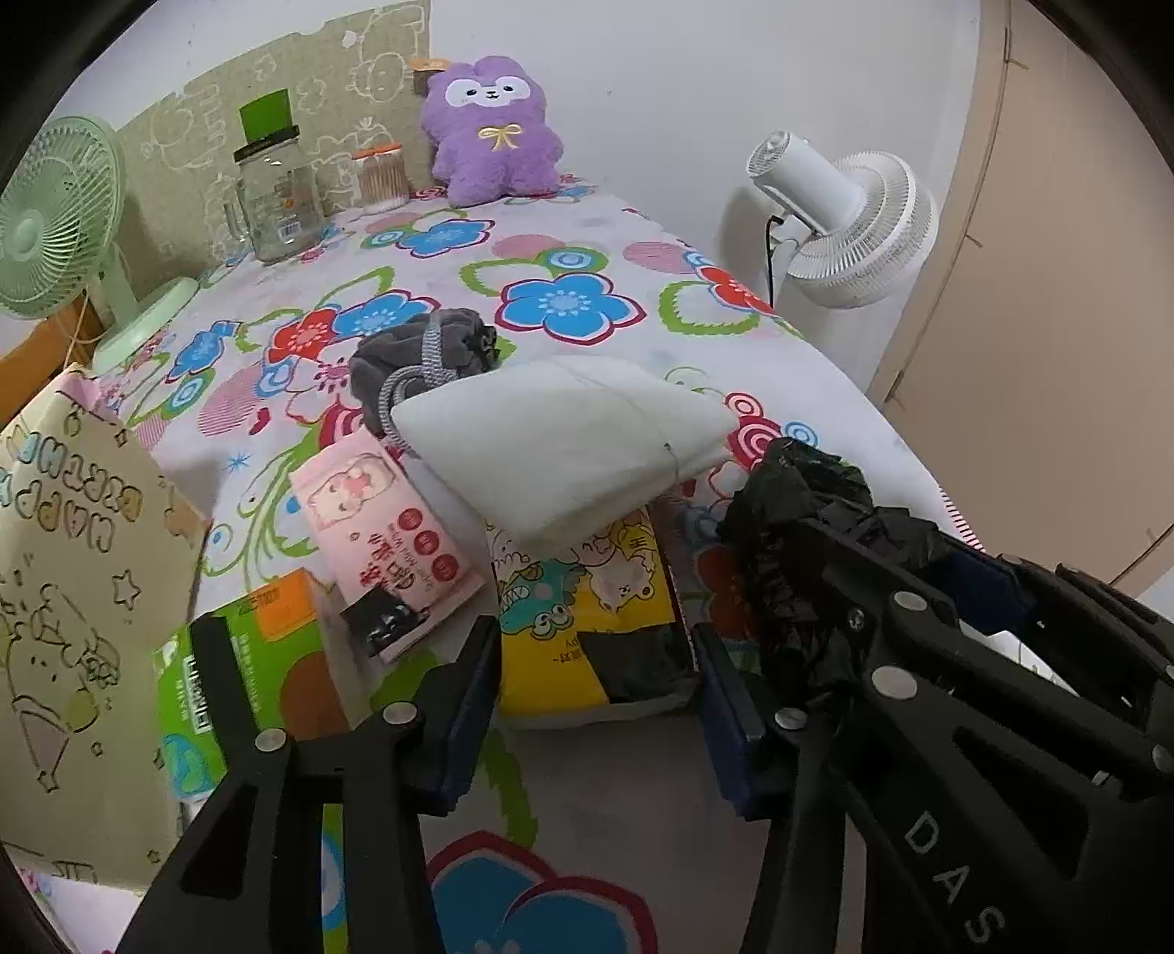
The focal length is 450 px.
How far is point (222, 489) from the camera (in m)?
0.16
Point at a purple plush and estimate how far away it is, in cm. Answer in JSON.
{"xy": [511, 153], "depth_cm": 33.8}
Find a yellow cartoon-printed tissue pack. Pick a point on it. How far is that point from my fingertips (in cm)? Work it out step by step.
Where the fingertips would meet: at (590, 630), depth ≈ 13.1 cm
Yellow cartoon-printed tissue pack: at (593, 634), depth ≈ 10.2 cm
Forward = object depth - fingertip depth = 10.2 - 13.1 = -2.9 cm
Right of the fingertips ≈ 0.1 cm
Down from the fingertips ≈ -0.7 cm
Distance = sqrt(forward^2 + right^2 + down^2) = sqrt((-2.9)^2 + 0.1^2 + (-0.7)^2) = 3.0 cm
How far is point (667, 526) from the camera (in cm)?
15.1
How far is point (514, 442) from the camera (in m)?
0.11
